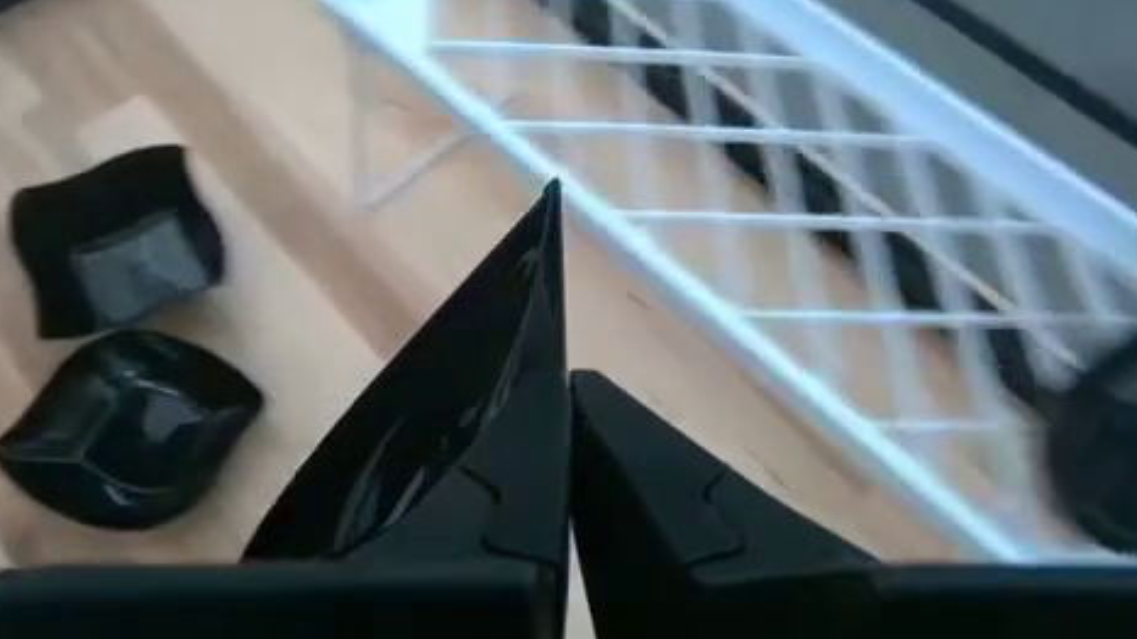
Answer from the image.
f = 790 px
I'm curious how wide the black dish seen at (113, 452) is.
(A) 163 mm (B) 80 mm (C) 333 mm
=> B
